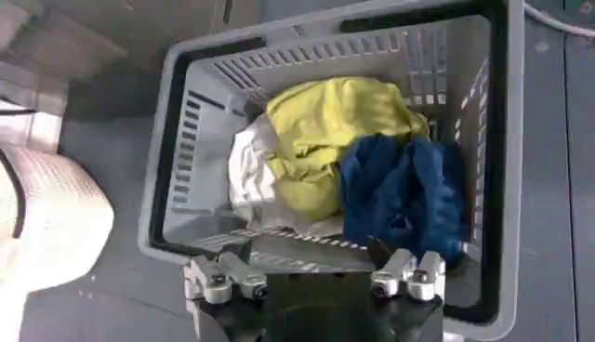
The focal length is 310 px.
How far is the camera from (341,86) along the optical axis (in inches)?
16.75

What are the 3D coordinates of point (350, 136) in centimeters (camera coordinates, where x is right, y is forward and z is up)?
(7.1, 42.2, 5.3)

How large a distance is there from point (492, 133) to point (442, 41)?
0.133 m

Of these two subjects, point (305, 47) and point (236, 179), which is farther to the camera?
point (236, 179)

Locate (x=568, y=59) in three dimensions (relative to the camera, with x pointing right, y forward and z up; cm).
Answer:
(36.2, 40.9, 15.4)

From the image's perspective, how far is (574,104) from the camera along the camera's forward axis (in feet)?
1.308

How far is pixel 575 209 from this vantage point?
1.255ft

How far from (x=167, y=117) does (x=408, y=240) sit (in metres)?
0.357

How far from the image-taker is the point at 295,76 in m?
0.460

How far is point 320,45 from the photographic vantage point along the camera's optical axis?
1.253 feet

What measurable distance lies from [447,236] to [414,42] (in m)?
0.219

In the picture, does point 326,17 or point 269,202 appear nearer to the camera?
point 326,17

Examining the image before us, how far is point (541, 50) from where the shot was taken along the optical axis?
1.389 feet

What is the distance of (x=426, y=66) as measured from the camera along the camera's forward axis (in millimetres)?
389

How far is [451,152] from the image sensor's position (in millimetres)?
369

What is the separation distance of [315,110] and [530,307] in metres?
0.378

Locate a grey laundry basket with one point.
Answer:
(187, 139)
